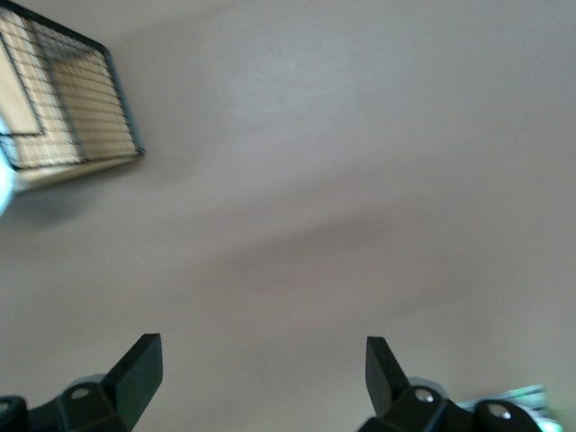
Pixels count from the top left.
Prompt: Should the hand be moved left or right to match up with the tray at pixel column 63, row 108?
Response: left

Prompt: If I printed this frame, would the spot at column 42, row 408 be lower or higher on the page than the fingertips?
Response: lower

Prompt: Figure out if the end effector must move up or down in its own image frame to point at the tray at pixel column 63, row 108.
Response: up

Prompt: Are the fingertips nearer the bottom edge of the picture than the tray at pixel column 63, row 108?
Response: yes

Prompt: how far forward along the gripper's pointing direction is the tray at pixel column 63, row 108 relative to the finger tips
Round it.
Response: 9 inches

